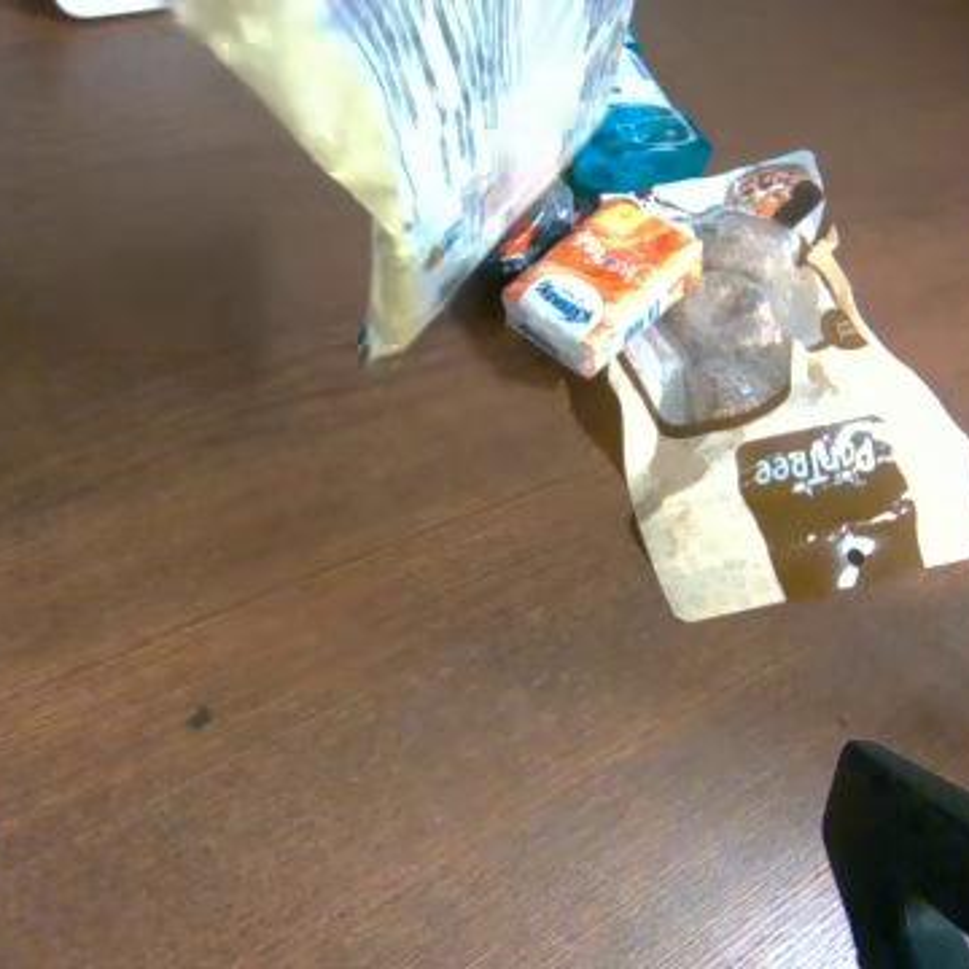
**Question:** Along the gripper's forward direction, how far do the fingertips have left to the small orange packet?
**Answer:** 30.8 cm

**Question:** Is the small orange packet to the gripper's left or to its right?
**Answer:** right

